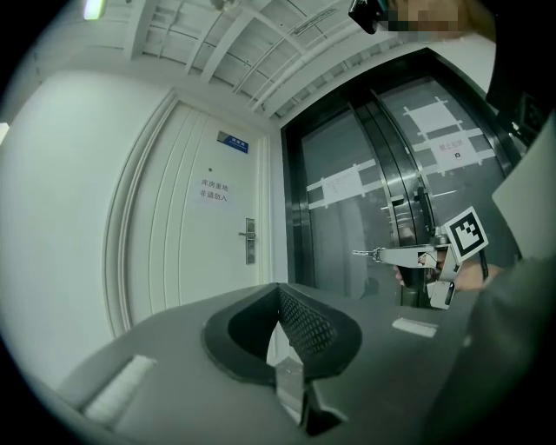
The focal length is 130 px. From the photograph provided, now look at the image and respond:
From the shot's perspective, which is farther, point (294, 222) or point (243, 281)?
point (294, 222)

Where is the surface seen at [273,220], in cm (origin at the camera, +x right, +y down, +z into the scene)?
(-5.4, -0.2, 111.0)

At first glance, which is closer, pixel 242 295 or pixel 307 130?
pixel 242 295

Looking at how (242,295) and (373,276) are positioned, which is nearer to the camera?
(242,295)

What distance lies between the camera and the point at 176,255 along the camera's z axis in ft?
1.989

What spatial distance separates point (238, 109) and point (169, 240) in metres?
1.353

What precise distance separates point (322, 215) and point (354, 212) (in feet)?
0.888

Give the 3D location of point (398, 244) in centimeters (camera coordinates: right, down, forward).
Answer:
(68.1, 13.9, 59.5)

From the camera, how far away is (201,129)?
815mm

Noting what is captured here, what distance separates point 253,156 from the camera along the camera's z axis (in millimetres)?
1132

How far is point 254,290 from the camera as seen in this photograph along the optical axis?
0.092 meters

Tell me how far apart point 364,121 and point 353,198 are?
2.366ft

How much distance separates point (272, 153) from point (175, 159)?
0.918m

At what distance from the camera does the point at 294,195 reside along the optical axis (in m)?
1.262

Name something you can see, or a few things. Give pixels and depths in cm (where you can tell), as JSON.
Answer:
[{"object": "key", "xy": [367, 254]}, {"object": "lock", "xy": [249, 241], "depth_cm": 94.5}]

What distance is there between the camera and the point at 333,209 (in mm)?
1039

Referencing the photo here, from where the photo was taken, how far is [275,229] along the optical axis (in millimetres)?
1113

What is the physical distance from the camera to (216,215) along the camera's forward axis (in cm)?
81.5
